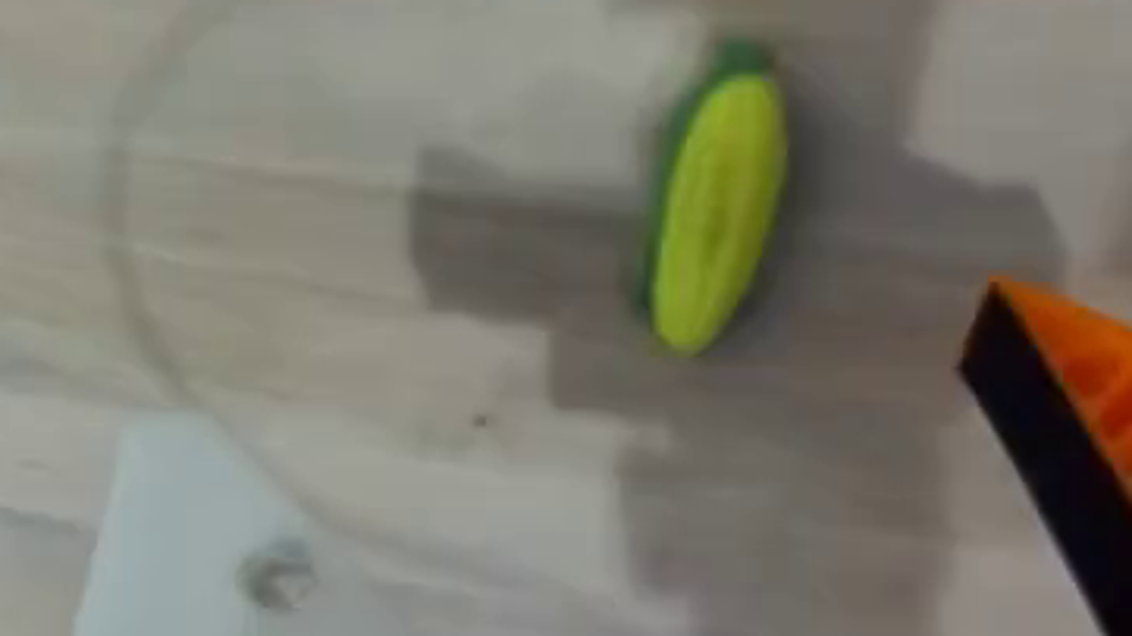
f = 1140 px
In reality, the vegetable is 1.4 inches wide.
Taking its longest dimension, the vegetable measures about 4.0 inches.
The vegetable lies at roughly 12.7 inches from the camera.
